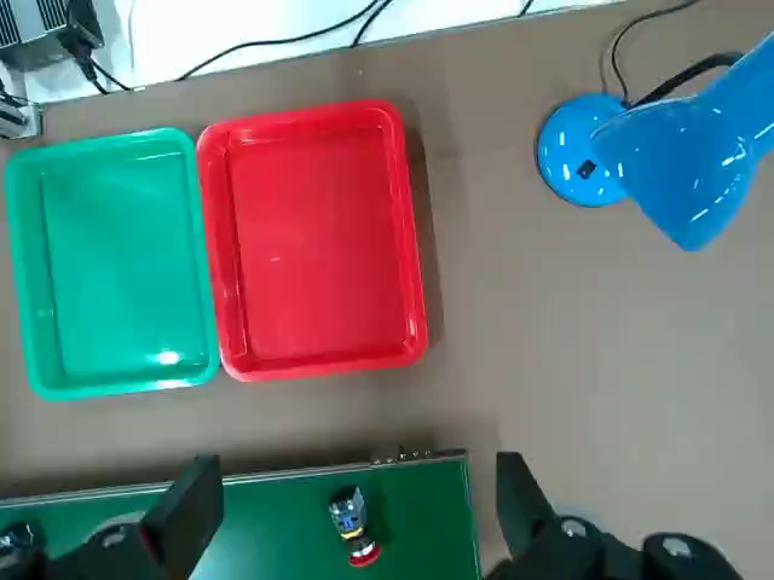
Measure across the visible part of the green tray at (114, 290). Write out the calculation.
Real size ~ 33.0 cm
Edge pixels: (95, 139), (127, 392)
Size in the image = sqrt((127 - 95)**2 + (392 - 139)**2) = 255 px
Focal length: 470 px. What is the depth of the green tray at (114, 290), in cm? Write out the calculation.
Distance = focal length * real size / size in the image = 470 * 33.0 / 255 = 60.8 cm
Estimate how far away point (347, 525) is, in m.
0.51
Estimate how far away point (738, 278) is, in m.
0.58
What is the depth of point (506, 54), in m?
0.59
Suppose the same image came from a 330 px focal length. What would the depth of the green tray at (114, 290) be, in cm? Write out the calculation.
Distance = focal length * real size / size in the image = 330 * 33.0 / 255 = 42.7 cm
